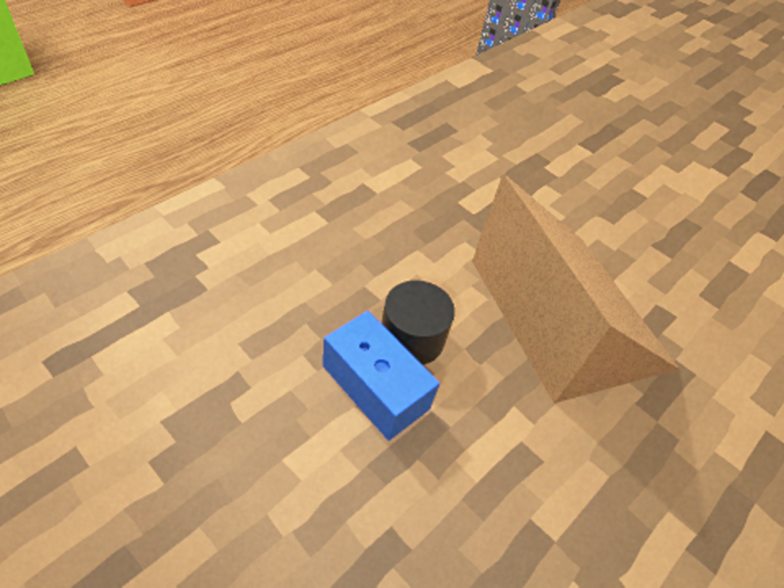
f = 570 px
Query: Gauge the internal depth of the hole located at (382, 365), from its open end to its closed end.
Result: 0.2 inches
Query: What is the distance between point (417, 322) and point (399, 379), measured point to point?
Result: 1.9 inches
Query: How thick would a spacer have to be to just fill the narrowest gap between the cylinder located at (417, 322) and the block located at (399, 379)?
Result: 0.2 inches
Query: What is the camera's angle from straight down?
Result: 39 degrees
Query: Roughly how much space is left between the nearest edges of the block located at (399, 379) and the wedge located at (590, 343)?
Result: 3.5 inches
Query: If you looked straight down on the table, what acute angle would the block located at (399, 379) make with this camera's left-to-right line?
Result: 48 degrees
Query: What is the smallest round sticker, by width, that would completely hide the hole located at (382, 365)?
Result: 0.4 inches
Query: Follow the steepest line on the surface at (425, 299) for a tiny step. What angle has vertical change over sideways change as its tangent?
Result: 0 degrees
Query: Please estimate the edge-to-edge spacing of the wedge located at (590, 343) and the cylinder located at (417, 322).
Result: 2.1 inches
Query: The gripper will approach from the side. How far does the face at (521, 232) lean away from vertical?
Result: 0 degrees
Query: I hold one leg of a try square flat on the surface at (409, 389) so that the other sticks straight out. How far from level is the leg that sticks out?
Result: 90 degrees
